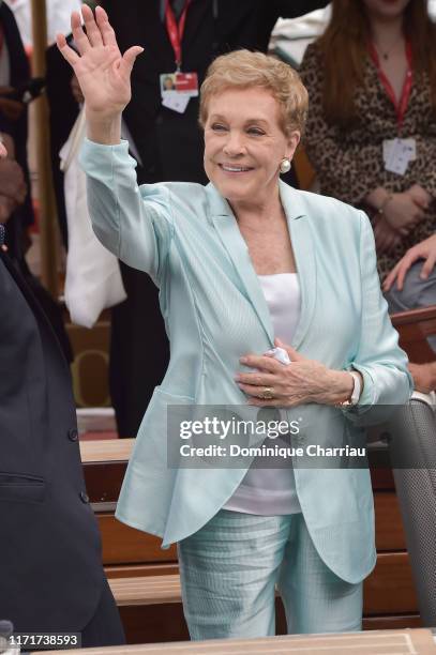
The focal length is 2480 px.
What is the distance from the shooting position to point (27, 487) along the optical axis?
4176 millimetres

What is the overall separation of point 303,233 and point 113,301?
3.05m

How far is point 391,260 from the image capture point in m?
7.58

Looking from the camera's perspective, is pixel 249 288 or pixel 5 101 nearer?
pixel 249 288

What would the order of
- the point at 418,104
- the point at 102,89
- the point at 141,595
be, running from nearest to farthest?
the point at 102,89 < the point at 141,595 < the point at 418,104

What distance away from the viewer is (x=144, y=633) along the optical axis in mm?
6414

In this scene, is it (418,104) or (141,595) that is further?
(418,104)

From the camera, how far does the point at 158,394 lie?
15.2 ft

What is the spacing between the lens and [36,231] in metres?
11.3

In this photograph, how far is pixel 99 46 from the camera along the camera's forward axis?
436cm

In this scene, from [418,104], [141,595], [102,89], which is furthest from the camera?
[418,104]

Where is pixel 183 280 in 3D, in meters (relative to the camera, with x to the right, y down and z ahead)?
(-0.06, -0.09, 4.61)

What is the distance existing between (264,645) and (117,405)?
4770mm

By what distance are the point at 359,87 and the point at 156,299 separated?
984 mm

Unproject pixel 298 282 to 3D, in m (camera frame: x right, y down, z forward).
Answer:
(0.15, -0.09, 4.66)

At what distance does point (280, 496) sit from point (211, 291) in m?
0.40

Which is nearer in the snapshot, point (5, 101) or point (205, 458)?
point (205, 458)

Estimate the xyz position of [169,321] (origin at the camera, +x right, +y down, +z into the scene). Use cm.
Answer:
(-9, -1, 470)

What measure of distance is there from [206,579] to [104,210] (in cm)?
72

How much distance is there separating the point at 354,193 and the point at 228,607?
3.15 m

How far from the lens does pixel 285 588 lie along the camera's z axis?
4785mm

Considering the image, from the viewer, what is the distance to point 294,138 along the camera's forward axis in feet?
15.8

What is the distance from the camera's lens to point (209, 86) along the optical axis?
4645 millimetres
